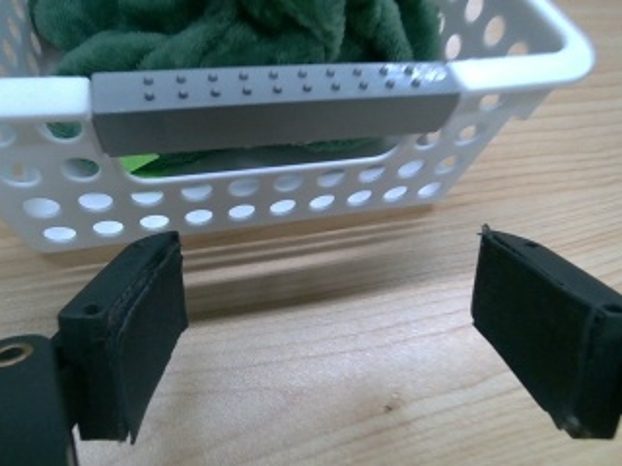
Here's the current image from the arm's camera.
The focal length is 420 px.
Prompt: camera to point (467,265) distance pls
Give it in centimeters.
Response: 16.5

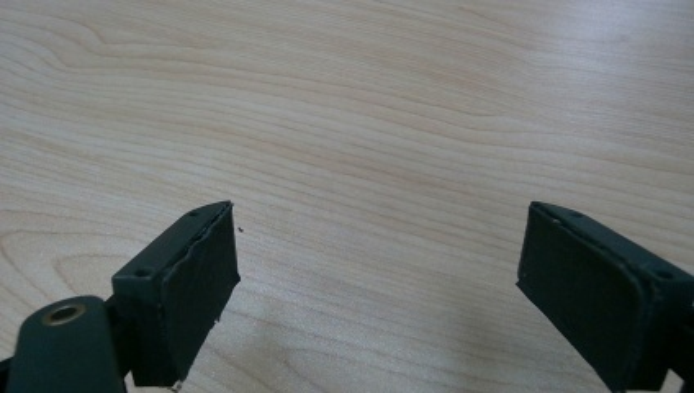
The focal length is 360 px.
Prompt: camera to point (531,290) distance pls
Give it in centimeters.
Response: 9.3

